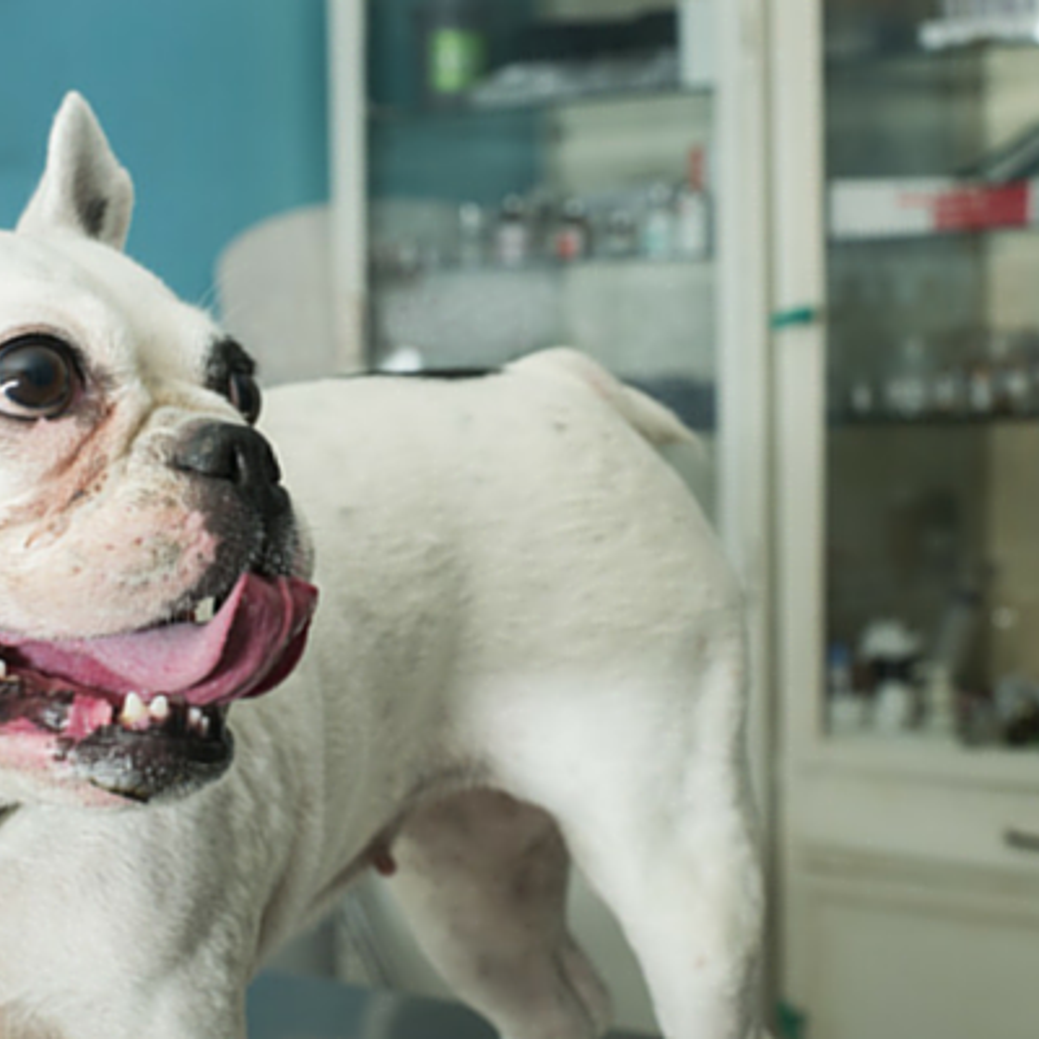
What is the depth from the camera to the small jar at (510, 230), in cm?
273.6
